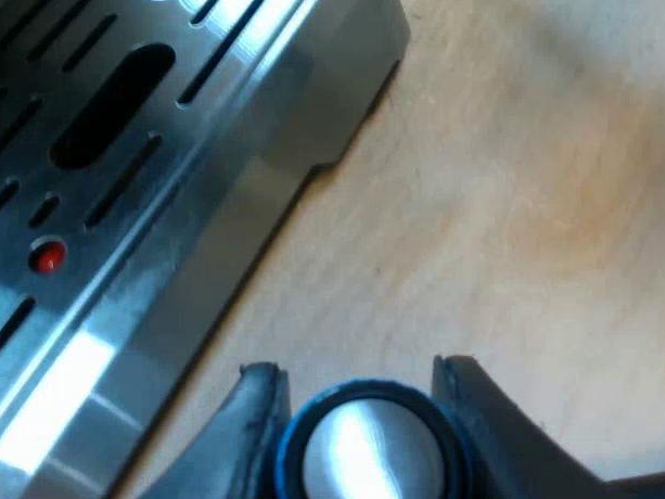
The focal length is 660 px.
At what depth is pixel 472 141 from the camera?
0.243 metres

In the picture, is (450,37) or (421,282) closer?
(421,282)

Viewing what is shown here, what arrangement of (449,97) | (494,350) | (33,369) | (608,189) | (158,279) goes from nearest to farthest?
1. (33,369)
2. (158,279)
3. (494,350)
4. (608,189)
5. (449,97)

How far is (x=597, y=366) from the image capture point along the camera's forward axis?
7.76 inches

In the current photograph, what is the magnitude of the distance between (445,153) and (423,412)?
0.547ft

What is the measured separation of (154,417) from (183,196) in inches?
2.80

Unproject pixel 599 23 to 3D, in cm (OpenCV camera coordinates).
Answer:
(10.6, -9.0, 26.4)

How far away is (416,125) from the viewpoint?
250mm

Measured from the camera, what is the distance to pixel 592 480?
7.7cm

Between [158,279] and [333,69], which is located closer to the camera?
[158,279]

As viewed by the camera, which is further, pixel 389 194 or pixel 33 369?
pixel 389 194

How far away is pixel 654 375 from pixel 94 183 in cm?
16.9

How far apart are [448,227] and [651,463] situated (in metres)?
0.095

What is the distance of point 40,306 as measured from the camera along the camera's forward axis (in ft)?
0.543

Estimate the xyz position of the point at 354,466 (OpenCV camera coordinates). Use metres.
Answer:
(0.003, 0.028, 0.085)

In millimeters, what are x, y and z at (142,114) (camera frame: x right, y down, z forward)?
(-54, -39, 191)

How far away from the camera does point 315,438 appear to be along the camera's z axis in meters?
0.087

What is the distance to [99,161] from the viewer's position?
18.5cm

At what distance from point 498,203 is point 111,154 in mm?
127

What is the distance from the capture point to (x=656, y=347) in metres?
0.198

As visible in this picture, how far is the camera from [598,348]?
0.200m

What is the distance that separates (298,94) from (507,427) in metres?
0.154

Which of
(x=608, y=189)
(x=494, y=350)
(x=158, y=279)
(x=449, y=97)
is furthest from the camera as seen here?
(x=449, y=97)
